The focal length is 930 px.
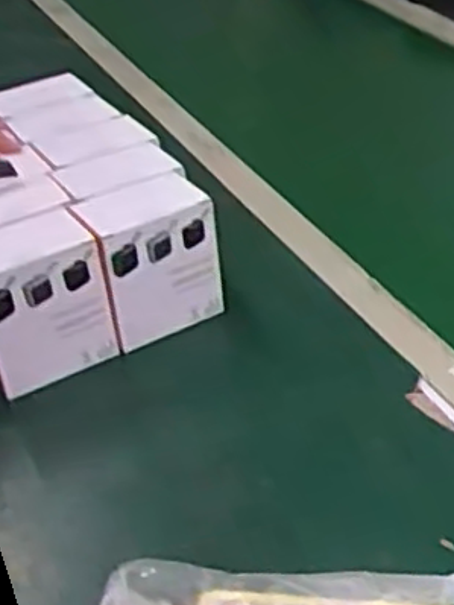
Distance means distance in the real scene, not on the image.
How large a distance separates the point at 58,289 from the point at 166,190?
127 mm

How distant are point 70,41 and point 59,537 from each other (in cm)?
96.7

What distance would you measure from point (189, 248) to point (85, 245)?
9.3cm

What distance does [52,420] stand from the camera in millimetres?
742

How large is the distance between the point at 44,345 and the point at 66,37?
33.64 inches

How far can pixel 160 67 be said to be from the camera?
7.699ft

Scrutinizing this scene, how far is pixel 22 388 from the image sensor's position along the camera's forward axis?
0.754m

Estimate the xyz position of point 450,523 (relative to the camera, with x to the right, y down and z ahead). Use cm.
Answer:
(15.1, 15.0, 61.8)

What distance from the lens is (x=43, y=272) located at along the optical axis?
721 millimetres

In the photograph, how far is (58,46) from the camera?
1.415 metres

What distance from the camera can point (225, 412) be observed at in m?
0.725

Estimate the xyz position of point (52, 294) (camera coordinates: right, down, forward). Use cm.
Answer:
(-13.4, -0.6, 73.5)

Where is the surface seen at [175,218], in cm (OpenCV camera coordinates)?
(-4.1, -6.7, 76.6)

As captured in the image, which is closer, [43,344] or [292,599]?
[292,599]

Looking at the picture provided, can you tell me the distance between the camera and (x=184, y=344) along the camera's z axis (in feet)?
2.642

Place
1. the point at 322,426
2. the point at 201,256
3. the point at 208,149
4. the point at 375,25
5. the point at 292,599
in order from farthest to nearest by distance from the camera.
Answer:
the point at 375,25
the point at 208,149
the point at 201,256
the point at 322,426
the point at 292,599

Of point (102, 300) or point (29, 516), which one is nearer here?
point (29, 516)

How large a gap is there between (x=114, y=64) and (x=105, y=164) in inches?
22.35

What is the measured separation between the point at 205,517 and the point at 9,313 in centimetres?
21.6

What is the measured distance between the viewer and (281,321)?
0.807 meters

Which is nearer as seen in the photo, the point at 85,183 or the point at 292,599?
the point at 292,599

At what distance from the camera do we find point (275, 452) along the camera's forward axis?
688 mm

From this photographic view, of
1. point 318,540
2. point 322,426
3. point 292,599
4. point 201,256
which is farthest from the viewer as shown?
point 201,256
